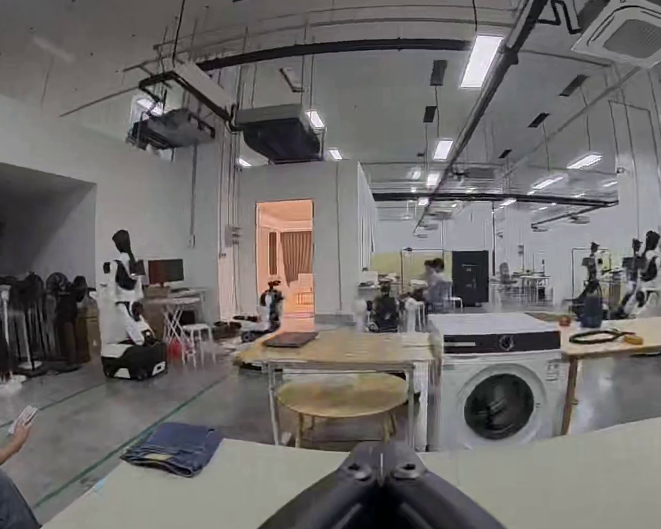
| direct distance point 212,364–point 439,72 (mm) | 6725 |
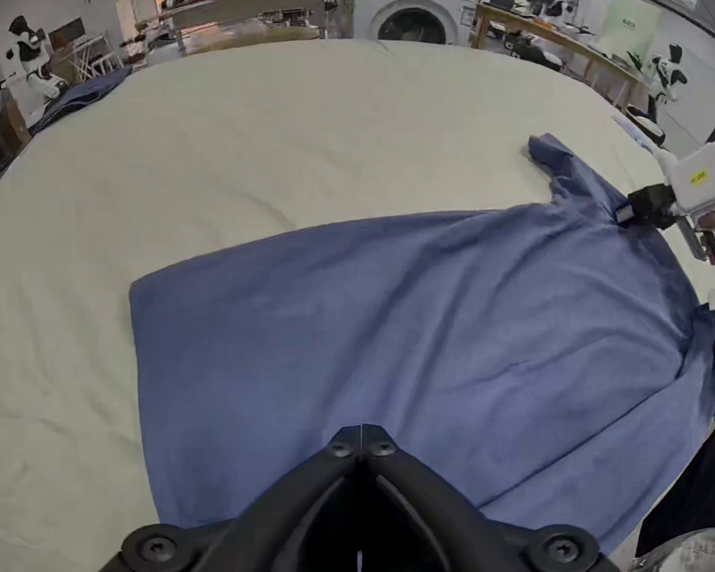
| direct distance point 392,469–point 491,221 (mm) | 260 |
